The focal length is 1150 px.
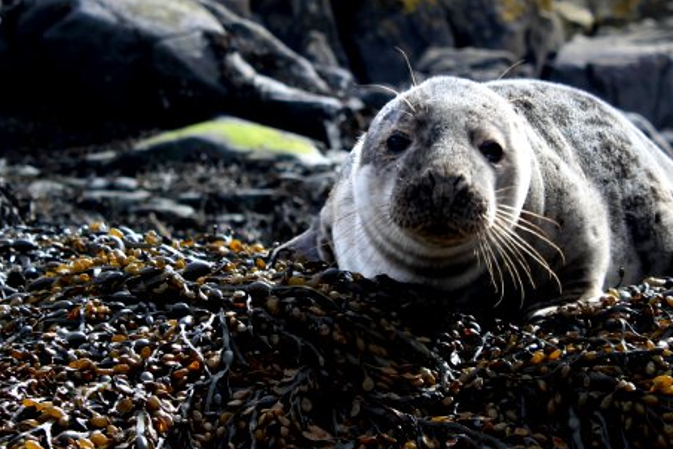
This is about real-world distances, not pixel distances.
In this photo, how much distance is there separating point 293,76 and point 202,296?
9608mm

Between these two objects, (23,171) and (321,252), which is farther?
(23,171)

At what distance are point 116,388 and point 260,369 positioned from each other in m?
0.52

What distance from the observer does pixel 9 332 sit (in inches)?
163

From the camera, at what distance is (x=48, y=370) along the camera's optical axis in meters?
3.72

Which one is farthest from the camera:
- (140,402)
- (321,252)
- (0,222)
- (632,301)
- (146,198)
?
(146,198)

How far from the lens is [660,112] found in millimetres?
22496

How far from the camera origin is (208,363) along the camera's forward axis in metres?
3.88

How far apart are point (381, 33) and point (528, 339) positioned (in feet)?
58.9

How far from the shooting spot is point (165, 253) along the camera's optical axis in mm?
4814

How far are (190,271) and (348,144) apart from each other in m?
8.44

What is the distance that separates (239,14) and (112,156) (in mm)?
7266

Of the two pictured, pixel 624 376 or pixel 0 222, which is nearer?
pixel 624 376

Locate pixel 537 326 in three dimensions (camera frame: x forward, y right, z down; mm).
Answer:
(4232, 734, 371)

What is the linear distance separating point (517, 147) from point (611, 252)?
0.78 meters

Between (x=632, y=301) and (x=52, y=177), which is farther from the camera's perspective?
(x=52, y=177)

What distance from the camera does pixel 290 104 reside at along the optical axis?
1247 cm

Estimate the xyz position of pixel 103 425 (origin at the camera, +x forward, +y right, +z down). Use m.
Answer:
(3.41, -0.69, 0.60)

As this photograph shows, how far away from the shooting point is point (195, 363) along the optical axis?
3.84 meters

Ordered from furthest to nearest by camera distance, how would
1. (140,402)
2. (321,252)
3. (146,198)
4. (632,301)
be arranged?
1. (146,198)
2. (321,252)
3. (632,301)
4. (140,402)

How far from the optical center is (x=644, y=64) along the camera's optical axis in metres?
22.8

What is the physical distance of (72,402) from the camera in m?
3.51

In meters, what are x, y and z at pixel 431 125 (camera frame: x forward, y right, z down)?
(4.30, 0.36, -0.37)
